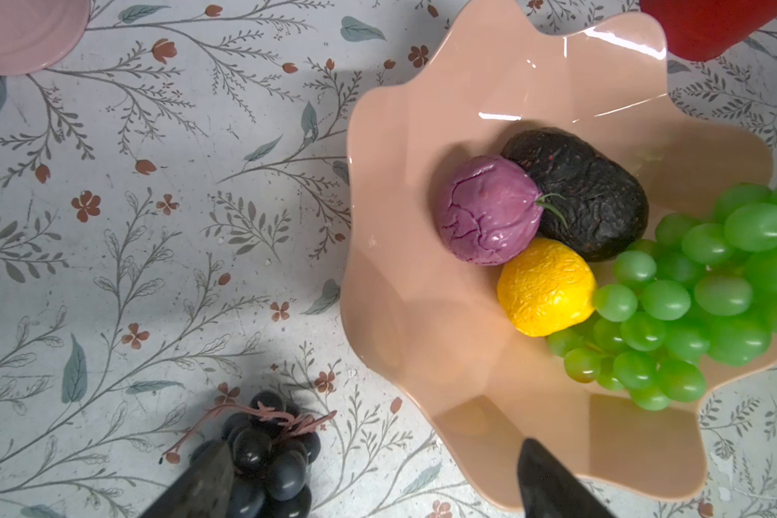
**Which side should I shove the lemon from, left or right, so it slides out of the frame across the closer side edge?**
left

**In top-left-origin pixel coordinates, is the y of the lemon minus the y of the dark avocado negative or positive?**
positive

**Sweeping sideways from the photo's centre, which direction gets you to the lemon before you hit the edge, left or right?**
right

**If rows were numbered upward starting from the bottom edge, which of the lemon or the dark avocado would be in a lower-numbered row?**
the lemon

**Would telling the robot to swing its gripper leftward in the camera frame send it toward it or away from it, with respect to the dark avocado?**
away from it

